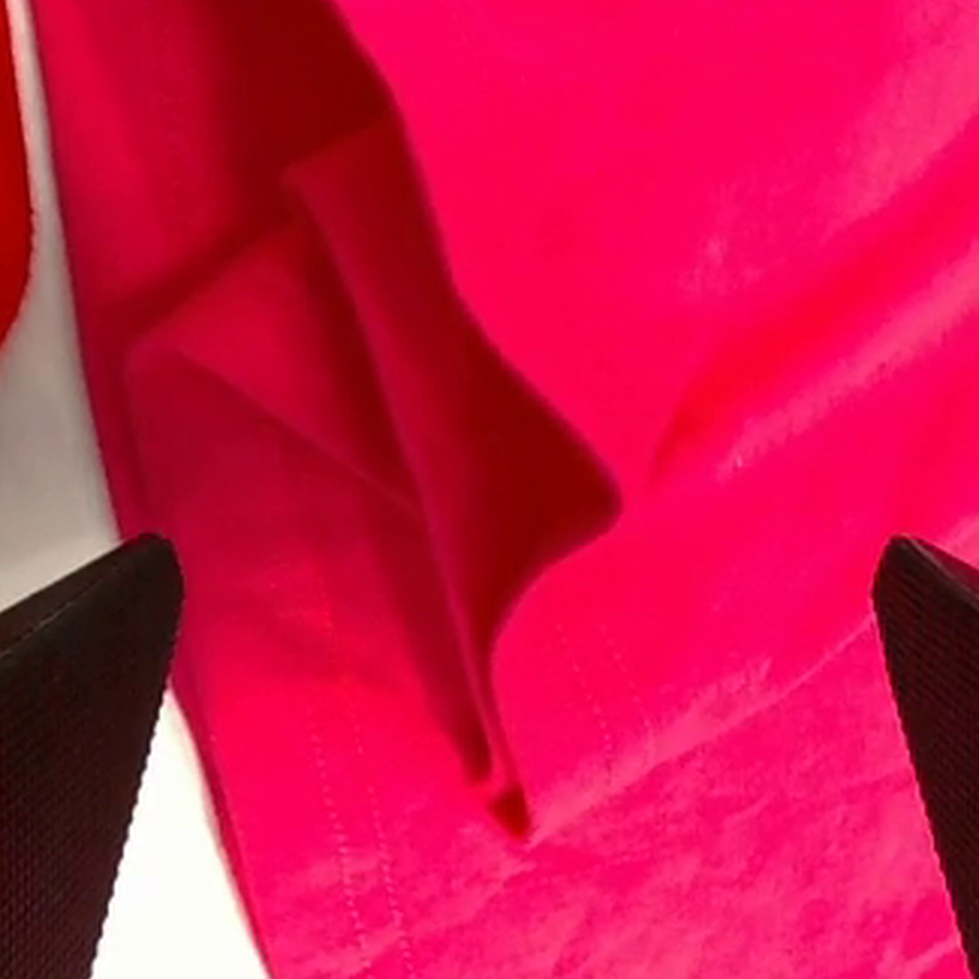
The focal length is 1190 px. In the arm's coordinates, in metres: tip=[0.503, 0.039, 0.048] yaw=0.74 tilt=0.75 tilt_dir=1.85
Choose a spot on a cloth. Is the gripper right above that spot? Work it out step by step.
Cloth: at (853, 10)
Spot straight below the gripper: (505, 553)
Offset right in the picture: about 0.056 m
Offset up in the picture: about 0.072 m
Picture right, in the arm's axes = (cos(yaw), sin(yaw)) = (cos(0.74), sin(0.74)) = (0.738, 0.674)
Picture up, in the arm's axes = (-sin(yaw), cos(yaw)) = (-0.674, 0.738)
Move = offset right * picture right + offset up * picture up = 0.056 * (0.738, 0.674) + 0.072 * (-0.674, 0.738) = (-0.007, 0.091) m
Goal = tip + move = (0.503, 0.039) + (-0.007, 0.091) = (0.496, 0.130) m
Distance to move = sqrt((-0.007)^2 + 0.091^2) = 0.091 m
Lined up (within 0.02 m)? 0.091 >= 0.02, so no
